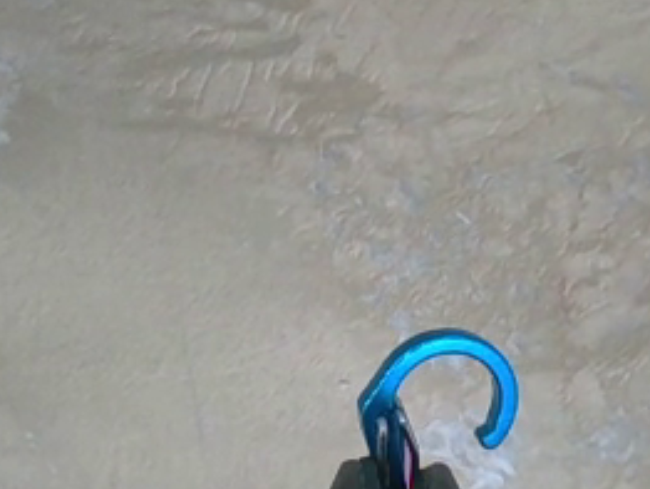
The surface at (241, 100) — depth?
233 mm
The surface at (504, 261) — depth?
239 mm
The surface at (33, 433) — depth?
231 mm
